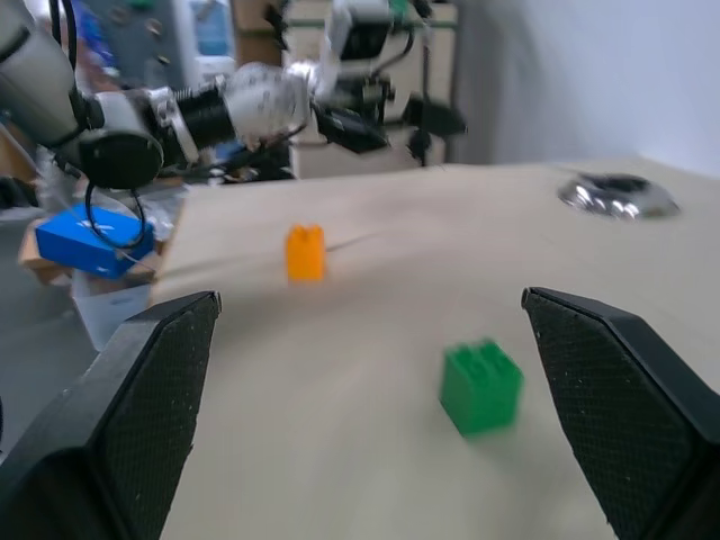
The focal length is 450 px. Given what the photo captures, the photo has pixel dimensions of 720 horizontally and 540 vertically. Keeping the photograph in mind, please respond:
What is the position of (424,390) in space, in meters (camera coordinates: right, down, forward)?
(0.046, 0.079, 0.288)

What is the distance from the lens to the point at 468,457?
9.68 inches

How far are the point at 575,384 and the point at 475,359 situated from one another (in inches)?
6.59

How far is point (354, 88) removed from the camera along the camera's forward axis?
0.385 metres

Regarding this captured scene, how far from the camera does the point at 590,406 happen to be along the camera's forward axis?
7.7cm

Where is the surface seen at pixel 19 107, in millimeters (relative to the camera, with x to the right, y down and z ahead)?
(-223, -108, 292)

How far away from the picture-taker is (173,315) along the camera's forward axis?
81mm

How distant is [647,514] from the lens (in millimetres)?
63

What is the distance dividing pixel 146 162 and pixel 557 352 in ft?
1.170

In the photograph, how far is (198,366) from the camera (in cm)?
9.0

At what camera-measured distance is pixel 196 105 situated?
0.379 m

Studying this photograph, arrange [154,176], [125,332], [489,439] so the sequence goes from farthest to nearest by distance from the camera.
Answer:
[154,176]
[489,439]
[125,332]

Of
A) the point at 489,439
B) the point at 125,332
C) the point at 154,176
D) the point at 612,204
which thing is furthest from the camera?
the point at 612,204

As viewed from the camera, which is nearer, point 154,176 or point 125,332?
point 125,332

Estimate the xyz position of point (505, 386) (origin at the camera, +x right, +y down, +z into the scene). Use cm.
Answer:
(8.0, 6.2, 23.5)

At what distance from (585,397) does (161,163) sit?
1.230 ft

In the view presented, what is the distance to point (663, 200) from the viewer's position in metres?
0.571

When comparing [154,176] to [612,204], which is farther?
[612,204]

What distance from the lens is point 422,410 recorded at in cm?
27.5

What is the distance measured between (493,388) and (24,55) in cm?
34.6

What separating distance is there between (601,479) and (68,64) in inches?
14.88

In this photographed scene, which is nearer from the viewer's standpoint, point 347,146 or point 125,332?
point 125,332

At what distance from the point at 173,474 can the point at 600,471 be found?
7.3 cm
